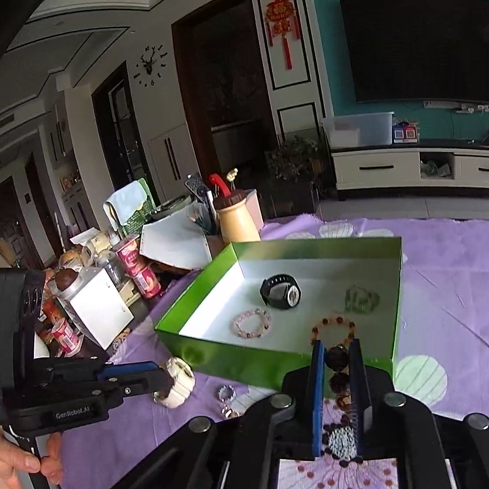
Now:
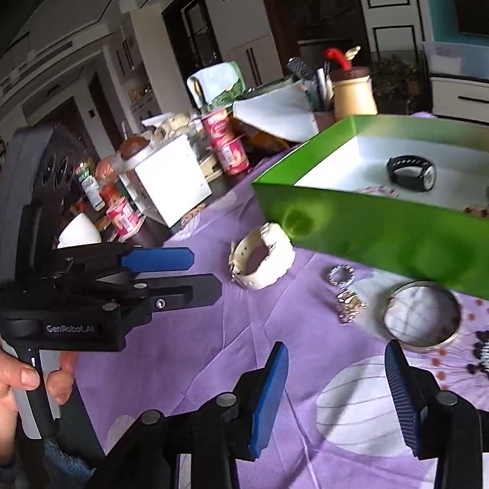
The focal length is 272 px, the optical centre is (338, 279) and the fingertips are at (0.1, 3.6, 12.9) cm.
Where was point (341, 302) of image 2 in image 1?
[224, 416]
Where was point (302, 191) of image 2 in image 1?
[186, 339]
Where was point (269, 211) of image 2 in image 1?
[172, 347]
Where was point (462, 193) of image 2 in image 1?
[325, 300]
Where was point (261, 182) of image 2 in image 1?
[160, 329]
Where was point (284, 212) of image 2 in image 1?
[182, 348]
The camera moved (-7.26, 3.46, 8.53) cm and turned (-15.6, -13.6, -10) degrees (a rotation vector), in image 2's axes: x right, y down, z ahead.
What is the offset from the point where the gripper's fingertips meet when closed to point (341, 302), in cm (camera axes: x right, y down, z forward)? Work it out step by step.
Same point in image 1: (224, 416)
Lens distortion: too large to triangulate
Estimated depth: about 20.4 cm
Right of the camera = (x - centre x) * depth / focal length = (341 - 338) * 20.4 / 272 = 0.2 cm
Down from the camera = (y - centre y) * depth / focal length = (302 - 279) * 20.4 / 272 = 1.7 cm
Offset = (right, down, depth) - fingertips = (0.2, 1.7, 20.4) - (0.1, 3.6, 12.9) = (0.1, -1.9, 7.5) cm
Would closing now pinch that exact spot? no
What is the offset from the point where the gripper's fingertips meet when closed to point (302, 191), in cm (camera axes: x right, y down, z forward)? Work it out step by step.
Same point in image 1: (186, 339)
Lens distortion: too large to triangulate
Estimated depth: about 20.3 cm
Right of the camera: about -2.8 cm
Down from the camera: about -6.9 cm
Offset = (right, down, depth) - fingertips = (-2.8, -6.9, 20.3) - (0.1, 3.6, 12.9) = (-2.9, -10.5, 7.4) cm
Would closing now pinch that exact spot? no
